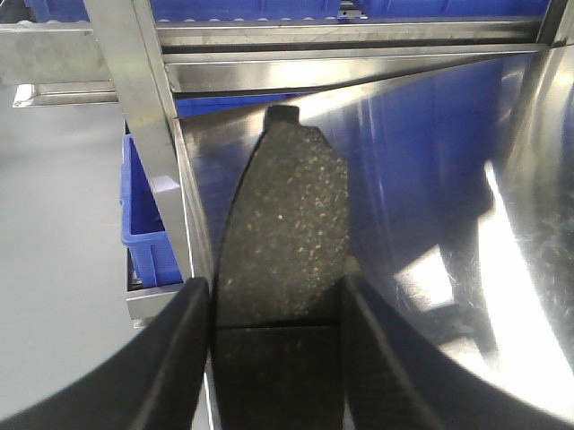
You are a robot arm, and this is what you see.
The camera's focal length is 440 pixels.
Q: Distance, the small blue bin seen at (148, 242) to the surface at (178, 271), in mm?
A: 117 mm
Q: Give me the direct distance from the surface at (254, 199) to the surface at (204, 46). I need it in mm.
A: 521 mm
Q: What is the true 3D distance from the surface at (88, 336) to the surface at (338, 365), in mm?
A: 1290 mm
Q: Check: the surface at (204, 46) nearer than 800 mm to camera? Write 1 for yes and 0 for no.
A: 1
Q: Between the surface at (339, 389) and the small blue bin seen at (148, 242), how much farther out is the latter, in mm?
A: 671 mm
